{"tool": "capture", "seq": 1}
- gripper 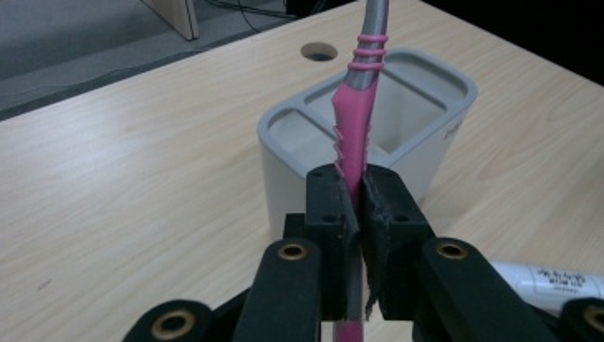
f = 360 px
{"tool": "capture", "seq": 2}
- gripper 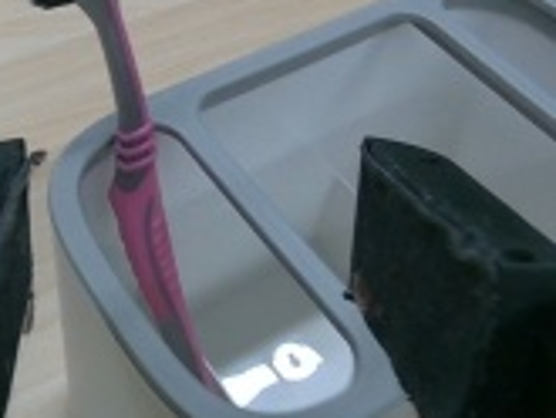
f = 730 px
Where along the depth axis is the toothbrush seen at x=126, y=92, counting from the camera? 0.140 metres
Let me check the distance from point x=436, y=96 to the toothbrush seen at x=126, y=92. 0.103 metres
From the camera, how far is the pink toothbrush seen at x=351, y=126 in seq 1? 0.098 metres
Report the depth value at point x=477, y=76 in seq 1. 0.465 metres
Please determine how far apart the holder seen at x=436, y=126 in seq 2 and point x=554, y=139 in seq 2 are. 0.044 metres
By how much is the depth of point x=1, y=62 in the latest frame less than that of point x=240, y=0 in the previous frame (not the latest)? 1.662 metres
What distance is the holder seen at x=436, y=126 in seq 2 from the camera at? 0.222 metres
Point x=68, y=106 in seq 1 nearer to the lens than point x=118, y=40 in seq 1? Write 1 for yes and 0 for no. 1
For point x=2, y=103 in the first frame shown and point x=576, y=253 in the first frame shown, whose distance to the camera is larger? point x=2, y=103 in the first frame shown
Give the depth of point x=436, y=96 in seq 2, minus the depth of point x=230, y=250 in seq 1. -0.069 metres
